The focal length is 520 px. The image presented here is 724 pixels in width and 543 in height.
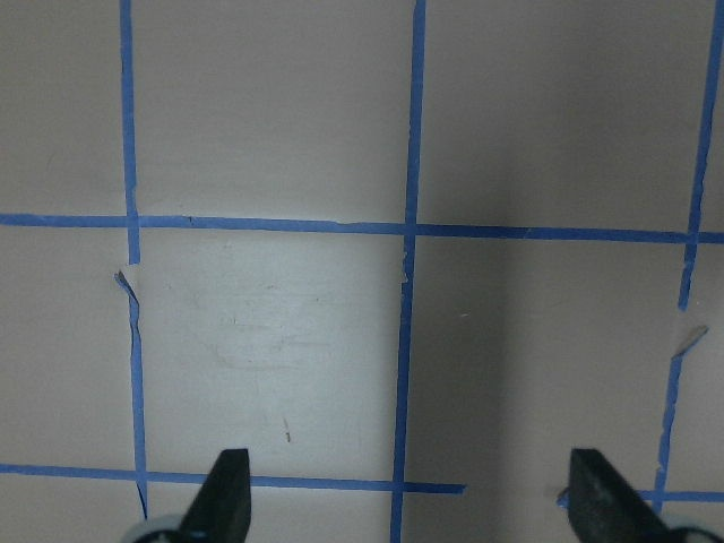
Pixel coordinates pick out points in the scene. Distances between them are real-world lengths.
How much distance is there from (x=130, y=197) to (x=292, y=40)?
0.19 metres

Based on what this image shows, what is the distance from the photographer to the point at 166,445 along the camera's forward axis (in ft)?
1.60

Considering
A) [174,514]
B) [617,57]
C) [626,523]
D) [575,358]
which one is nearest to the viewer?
[626,523]

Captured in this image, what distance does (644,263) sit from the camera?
1.483 ft

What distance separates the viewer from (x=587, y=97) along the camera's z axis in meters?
0.43

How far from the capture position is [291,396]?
1.566ft

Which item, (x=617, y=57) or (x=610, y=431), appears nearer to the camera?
(x=617, y=57)

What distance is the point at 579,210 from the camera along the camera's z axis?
0.45 meters

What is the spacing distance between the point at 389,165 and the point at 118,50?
0.24 meters

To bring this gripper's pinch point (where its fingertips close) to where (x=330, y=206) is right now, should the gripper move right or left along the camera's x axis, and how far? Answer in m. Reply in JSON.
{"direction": "left", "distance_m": 0.043}

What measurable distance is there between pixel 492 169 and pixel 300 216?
168 mm

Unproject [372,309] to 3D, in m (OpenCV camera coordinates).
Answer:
(0.005, 0.034, 0.463)

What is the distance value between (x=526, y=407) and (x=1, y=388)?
0.48m

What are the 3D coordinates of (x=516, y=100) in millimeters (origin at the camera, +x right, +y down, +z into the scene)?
(124, -141, 433)

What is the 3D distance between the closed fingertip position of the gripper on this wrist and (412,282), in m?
0.30

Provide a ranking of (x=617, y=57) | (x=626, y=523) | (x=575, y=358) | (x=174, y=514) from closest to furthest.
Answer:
1. (x=626, y=523)
2. (x=617, y=57)
3. (x=575, y=358)
4. (x=174, y=514)

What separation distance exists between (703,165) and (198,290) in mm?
445

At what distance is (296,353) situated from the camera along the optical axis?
18.54 inches

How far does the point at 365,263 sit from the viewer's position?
457mm

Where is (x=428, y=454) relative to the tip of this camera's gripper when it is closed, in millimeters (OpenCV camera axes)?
(45, 111, 323)

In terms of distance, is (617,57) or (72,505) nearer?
(617,57)

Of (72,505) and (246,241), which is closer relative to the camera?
(246,241)

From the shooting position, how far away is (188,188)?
0.45 metres

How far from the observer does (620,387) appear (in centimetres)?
47.0

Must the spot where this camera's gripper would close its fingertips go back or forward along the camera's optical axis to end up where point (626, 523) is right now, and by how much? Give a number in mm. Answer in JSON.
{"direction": "back", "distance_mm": 48}

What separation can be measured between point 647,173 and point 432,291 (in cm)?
20.6

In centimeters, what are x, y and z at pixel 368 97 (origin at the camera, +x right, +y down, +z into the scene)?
(0.1, -14.3, 43.4)
